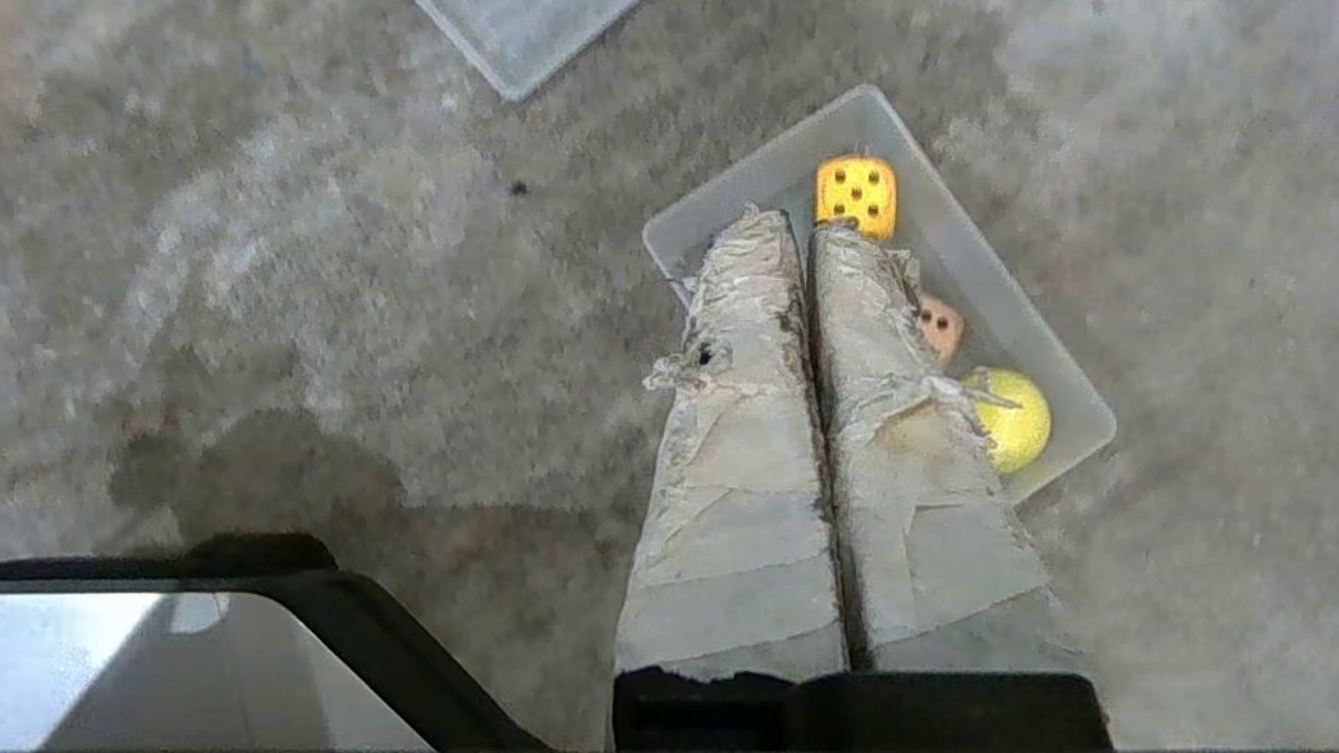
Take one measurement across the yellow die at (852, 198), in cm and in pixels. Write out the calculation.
Physical size ~ 5.1 cm
Opposite edges: (817, 198), (895, 198)
Size in pixels = 895 - 817 = 78 px
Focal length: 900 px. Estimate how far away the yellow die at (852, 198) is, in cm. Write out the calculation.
Distance from the camera = focal length * physical size / size in pixels = 900 * 5.1 / 78 = 58.8 cm
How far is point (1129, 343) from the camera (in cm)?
61.6
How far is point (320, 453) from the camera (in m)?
0.641
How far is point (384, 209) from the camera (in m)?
0.669
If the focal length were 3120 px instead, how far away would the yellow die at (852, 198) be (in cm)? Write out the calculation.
Distance from the camera = focal length * physical size / size in pixels = 3120 * 5.1 / 78 = 204.0 cm
